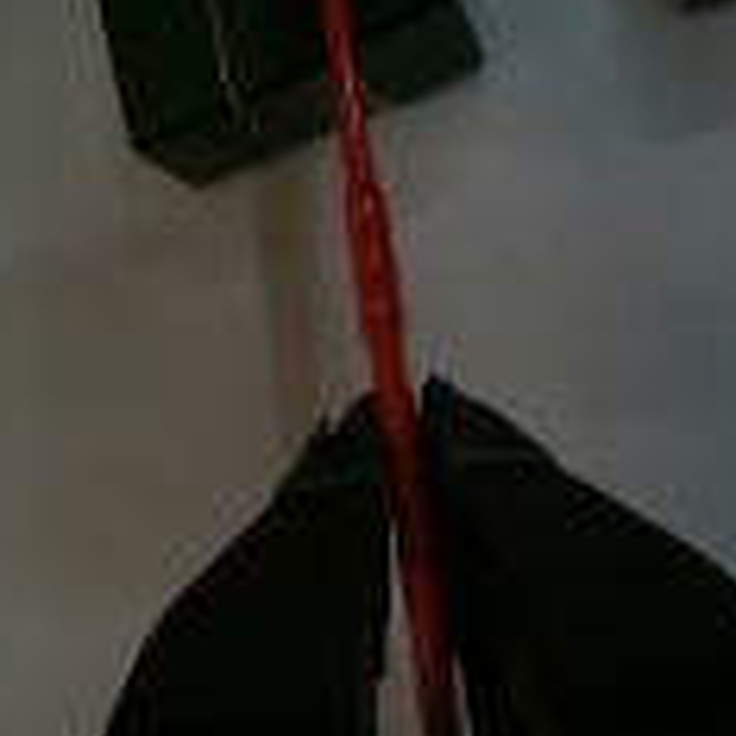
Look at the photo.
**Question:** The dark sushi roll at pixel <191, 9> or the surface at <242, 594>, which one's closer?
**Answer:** The surface at <242, 594>

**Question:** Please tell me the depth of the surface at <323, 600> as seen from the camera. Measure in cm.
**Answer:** Roughly 8.8 cm

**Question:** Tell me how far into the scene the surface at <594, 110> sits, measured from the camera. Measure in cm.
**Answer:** Roughly 20.1 cm

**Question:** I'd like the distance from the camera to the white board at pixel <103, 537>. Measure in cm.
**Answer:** Roughly 21.7 cm

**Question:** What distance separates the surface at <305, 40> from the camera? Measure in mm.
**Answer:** Roughly 178 mm

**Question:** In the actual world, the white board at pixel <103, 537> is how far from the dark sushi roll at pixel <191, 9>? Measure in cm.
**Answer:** Roughly 8.9 cm

